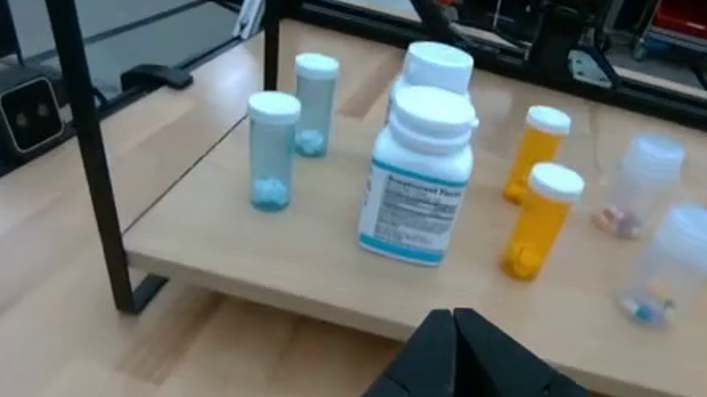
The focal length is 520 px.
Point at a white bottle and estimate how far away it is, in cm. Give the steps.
Position in the image: (420, 172)
Edge pixels: (394, 258), (442, 89)
Apparent size = √((442 - 394)² + (258 - 89)²) = 176 px
Real size ≈ 8.8 cm
Distance from the camera = focal length × real size / apparent size = 520 × 8.8 / 176 = 26.0 cm
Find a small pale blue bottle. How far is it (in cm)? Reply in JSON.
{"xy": [275, 107], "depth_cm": 25.7}
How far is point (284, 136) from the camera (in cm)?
26.4
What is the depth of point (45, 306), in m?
0.27
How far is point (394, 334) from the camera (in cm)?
24.8
